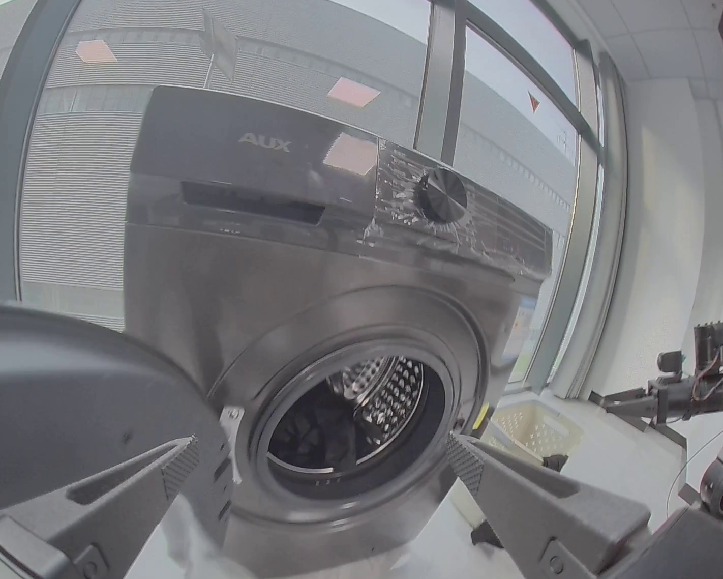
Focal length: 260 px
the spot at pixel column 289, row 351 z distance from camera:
26 cm
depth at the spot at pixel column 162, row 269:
18 cm
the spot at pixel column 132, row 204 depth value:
16 cm
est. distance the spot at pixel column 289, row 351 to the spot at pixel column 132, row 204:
20 cm
